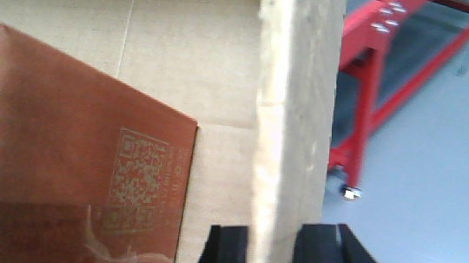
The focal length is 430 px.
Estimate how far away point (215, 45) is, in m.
0.289
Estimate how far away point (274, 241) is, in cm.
9.2
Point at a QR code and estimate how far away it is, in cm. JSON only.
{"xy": [142, 153], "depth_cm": 22.8}
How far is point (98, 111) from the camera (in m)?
0.191
